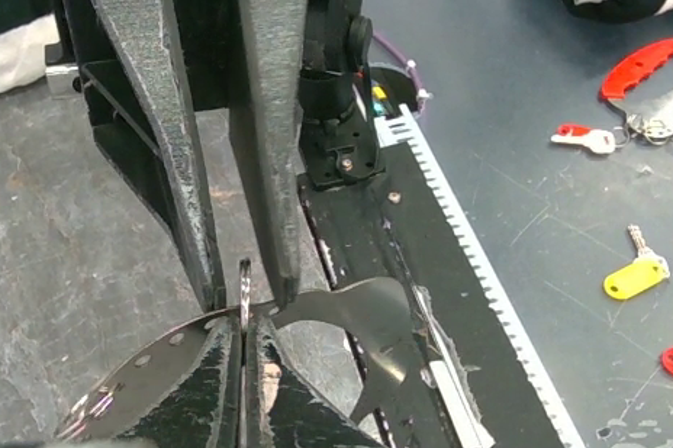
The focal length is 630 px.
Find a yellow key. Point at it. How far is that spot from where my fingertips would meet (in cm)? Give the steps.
Where the fingertips would meet: at (243, 332), depth: about 14.9 cm
Yellow key: at (646, 273), depth: about 49.0 cm
Forward = object depth - fingertip depth = 49.0 - 14.9 = 34.1 cm
Right of the fingertips: about 31.2 cm
Down from the fingertips: about -0.3 cm
Straight-line distance = sqrt(forward^2 + right^2 + down^2) = sqrt(34.1^2 + 31.2^2 + (-0.3)^2) = 46.2 cm
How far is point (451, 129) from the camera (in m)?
0.60
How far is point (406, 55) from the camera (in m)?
0.67
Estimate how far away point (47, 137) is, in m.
0.65
